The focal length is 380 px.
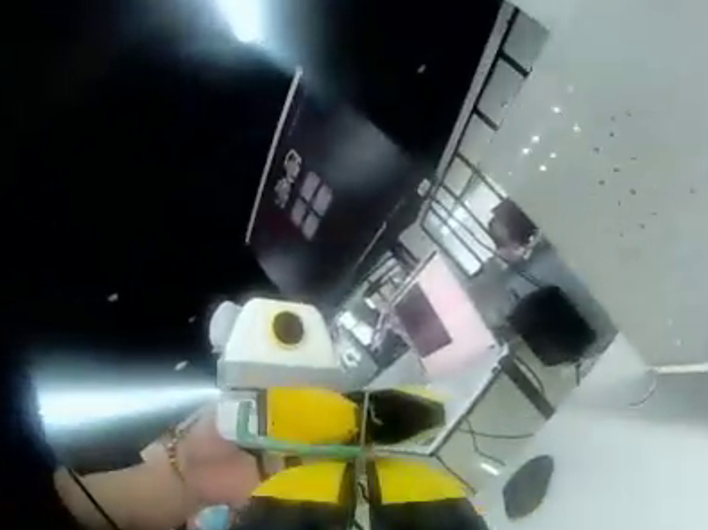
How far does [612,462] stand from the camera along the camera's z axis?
31.1 cm

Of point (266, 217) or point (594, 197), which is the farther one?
point (266, 217)

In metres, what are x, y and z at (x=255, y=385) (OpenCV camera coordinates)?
(-0.060, 0.074, 0.218)

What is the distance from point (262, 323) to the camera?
0.235m

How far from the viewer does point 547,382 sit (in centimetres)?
245.4

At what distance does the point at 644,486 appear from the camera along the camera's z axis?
23.7cm

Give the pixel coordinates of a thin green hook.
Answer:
[328,450]

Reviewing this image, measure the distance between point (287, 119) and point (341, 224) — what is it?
0.249 m

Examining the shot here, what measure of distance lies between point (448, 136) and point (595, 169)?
16.492 feet

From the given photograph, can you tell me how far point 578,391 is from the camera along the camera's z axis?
0.526 metres

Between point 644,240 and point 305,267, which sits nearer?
point 644,240

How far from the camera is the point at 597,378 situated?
50.1 centimetres

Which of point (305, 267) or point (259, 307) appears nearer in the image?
point (259, 307)

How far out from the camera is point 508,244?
9.723ft

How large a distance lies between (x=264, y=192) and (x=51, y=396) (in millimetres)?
3762

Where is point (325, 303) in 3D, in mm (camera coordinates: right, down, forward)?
(-70, 94, 924)

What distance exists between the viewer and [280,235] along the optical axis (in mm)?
929
